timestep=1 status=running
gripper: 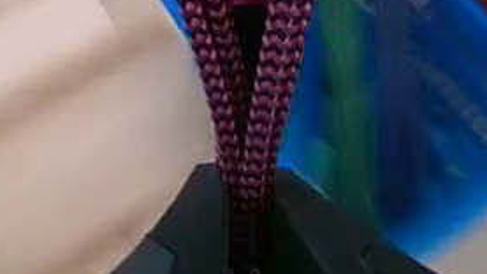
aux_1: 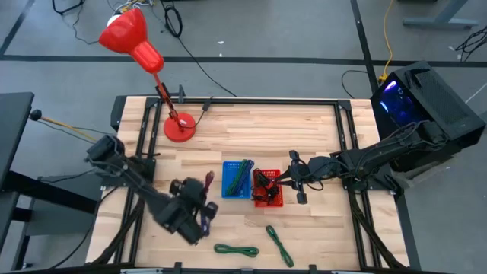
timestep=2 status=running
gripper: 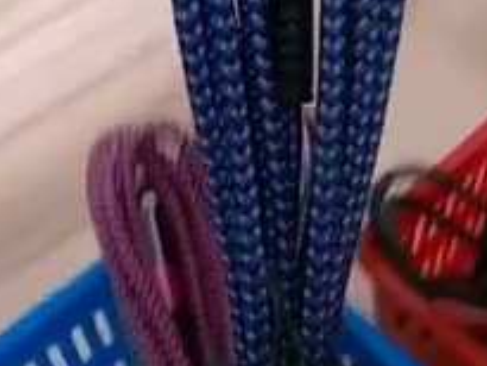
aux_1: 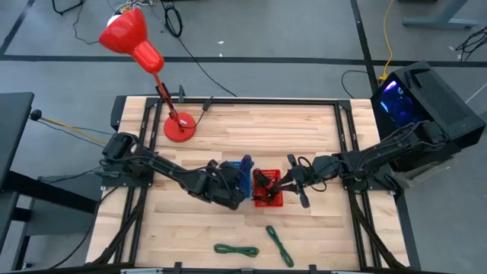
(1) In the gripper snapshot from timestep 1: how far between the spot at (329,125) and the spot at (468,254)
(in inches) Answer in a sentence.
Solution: Between the spot at (329,125) and the spot at (468,254), the distance is 3.4 inches.
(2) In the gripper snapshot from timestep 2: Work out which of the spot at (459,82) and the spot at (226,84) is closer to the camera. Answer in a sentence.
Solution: Comparing the spot at (459,82) and the spot at (226,84), the smaller distance from the camera belongs to the spot at (226,84).
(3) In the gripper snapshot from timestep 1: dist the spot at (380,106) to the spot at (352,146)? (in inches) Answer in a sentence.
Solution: The vector from the spot at (380,106) to the spot at (352,146) has a length of 0.8 inches.
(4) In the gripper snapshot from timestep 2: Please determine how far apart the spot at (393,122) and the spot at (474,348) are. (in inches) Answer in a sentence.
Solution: In the real scene, the spot at (393,122) and the spot at (474,348) are separated by 5.1 inches, point to point.
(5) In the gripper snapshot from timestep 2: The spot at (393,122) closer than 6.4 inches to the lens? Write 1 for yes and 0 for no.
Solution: 0
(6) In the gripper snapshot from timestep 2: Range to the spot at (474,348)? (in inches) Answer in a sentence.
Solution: The spot at (474,348) has a depth from the camera of 6.9 inches.
